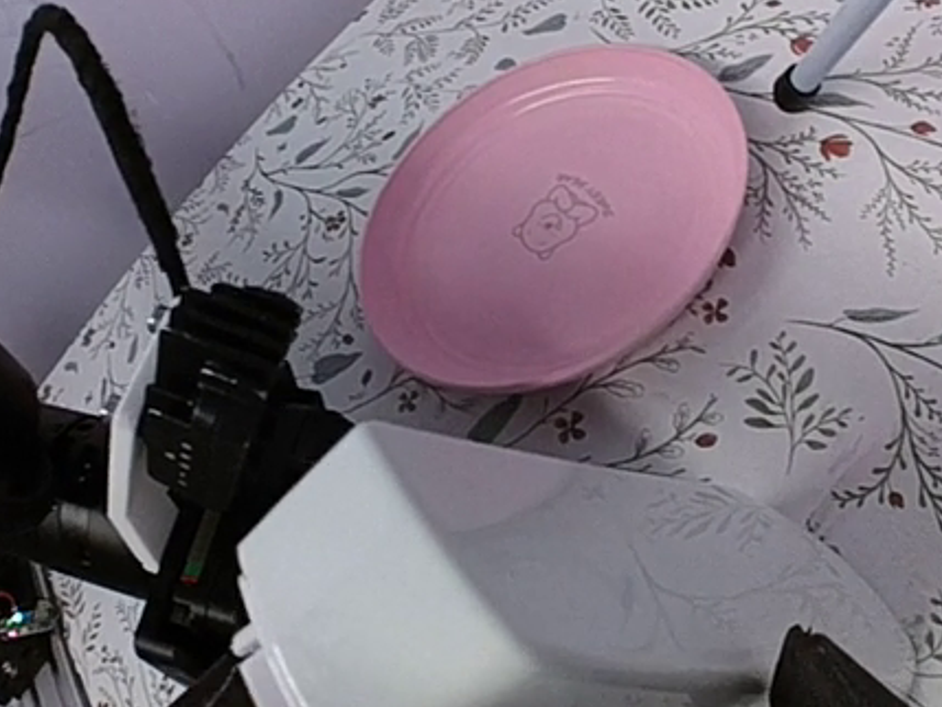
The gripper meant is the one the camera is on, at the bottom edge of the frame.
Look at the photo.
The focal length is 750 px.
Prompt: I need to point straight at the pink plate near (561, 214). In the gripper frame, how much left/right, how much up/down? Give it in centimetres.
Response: right 2.1 centimetres, down 2.7 centimetres

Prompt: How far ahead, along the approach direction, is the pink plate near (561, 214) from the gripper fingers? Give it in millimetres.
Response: approximately 282 millimetres

